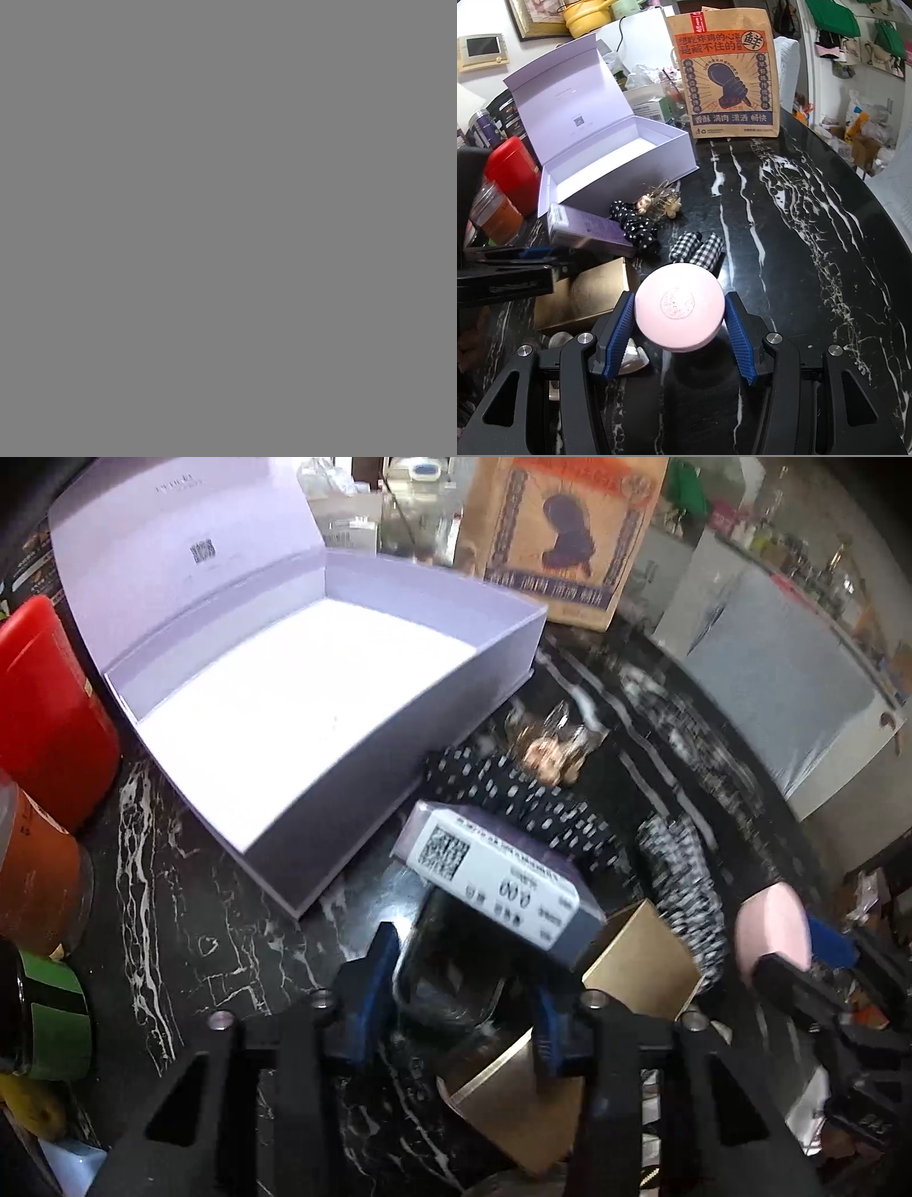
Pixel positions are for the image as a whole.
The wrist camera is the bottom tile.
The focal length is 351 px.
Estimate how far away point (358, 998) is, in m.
0.078
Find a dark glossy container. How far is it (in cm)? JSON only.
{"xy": [450, 970], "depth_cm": 9.9}
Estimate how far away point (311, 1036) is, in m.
0.062
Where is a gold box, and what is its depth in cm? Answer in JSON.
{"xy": [644, 958], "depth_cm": 10.8}
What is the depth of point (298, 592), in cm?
23.3
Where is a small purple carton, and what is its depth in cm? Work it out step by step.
Location: (502, 879)
Endpoints: (409, 815), (598, 933)
Size in pixels = √((598 - 409)² + (933 - 815)²) = 223 px
True size ≈ 5.2 cm
Distance from the camera = focal length · true size / size in pixels = 351 · 5.2 / 223 = 8.2 cm
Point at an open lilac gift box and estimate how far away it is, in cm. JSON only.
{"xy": [342, 844], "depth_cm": 14.1}
